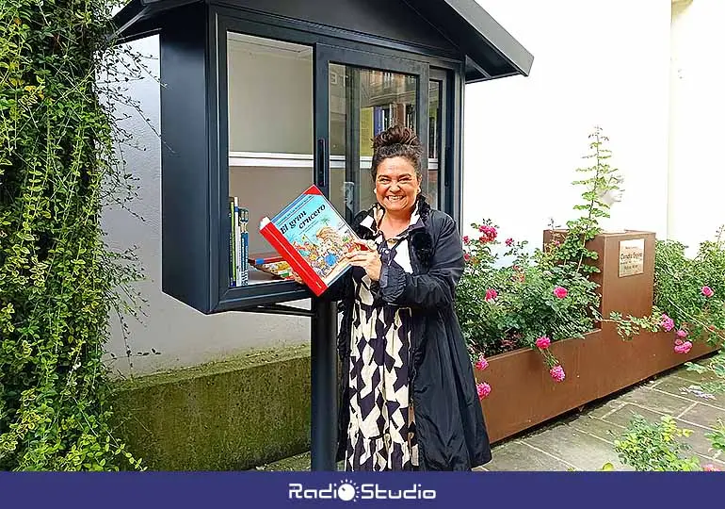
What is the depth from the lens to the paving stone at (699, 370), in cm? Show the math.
Edge pixels: (681, 366), (723, 371)
Actual span parallel to the image plane ~ 29.5 cm
Span in pixels = sqrt((723 - 681)**2 + (371 - 366)**2) = 42 px
Focal length ~ 620 px
Distance = focal length * actual span / span in pixels = 620 * 29.5 / 42 = 435.5 cm
